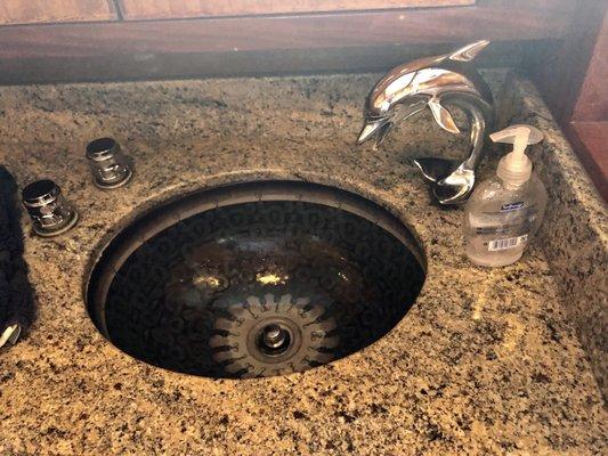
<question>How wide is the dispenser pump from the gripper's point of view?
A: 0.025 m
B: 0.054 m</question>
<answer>B</answer>
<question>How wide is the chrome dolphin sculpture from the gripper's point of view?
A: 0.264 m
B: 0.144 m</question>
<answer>B</answer>
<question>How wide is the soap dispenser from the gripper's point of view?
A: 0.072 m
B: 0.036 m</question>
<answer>A</answer>
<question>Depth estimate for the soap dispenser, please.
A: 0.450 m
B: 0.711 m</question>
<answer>B</answer>
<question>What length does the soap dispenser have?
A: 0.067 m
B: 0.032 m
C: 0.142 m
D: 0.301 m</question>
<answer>C</answer>
